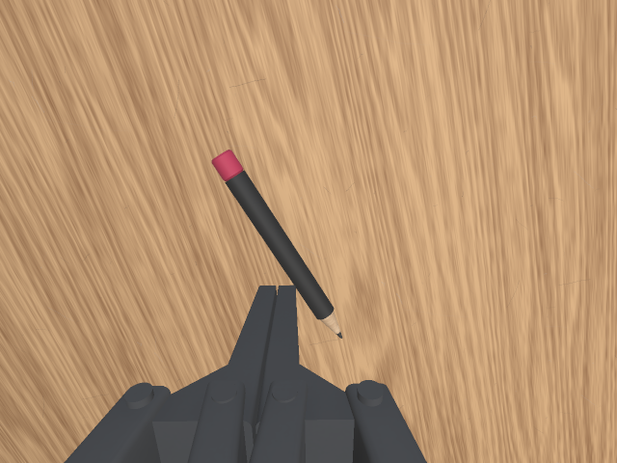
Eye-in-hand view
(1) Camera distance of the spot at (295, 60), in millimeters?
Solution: ~169 mm
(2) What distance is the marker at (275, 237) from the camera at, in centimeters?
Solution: ~18.4 cm
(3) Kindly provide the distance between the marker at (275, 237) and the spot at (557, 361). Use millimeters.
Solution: ~206 mm
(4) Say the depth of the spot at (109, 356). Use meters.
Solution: ~0.219 m
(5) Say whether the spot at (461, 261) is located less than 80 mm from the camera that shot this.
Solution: nope
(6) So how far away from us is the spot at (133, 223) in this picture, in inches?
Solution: ~7.6 in
